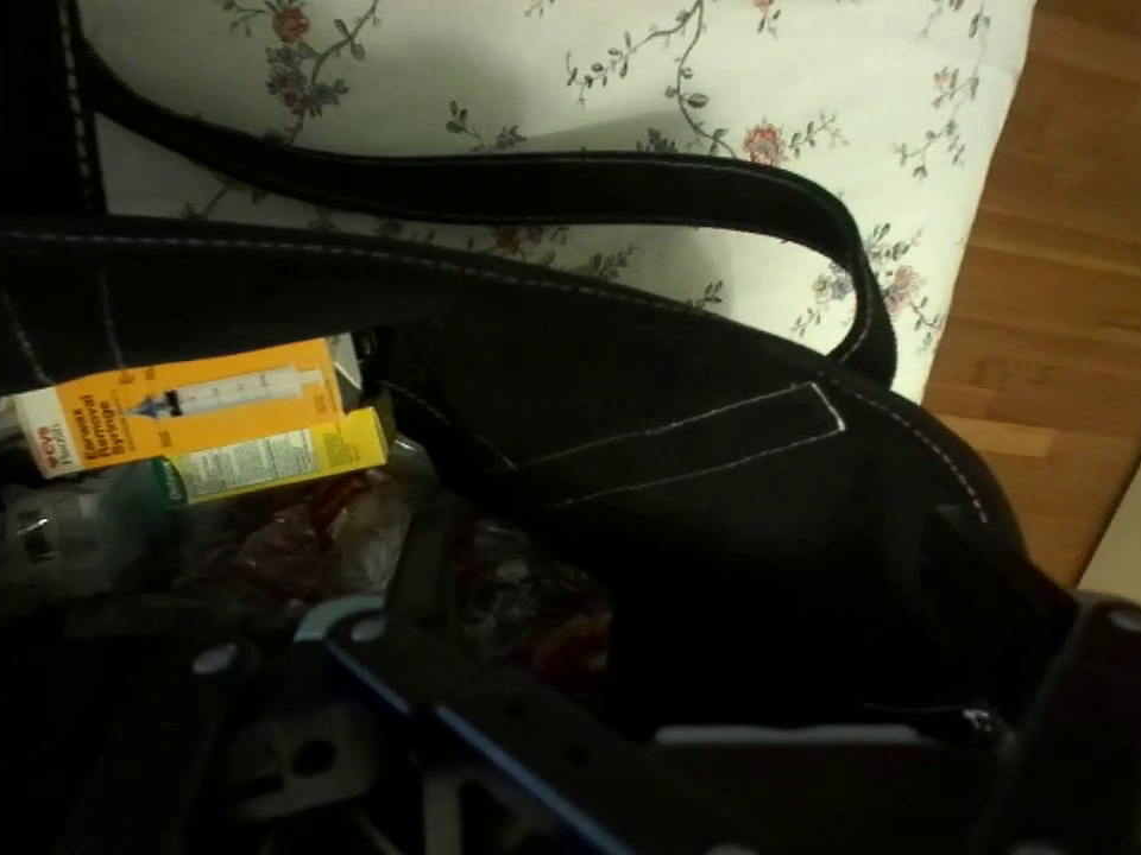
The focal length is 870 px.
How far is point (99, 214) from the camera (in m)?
0.220
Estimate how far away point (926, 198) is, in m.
0.525
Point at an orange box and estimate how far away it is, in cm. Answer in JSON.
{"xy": [133, 413], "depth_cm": 36.9}
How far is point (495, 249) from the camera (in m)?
0.462
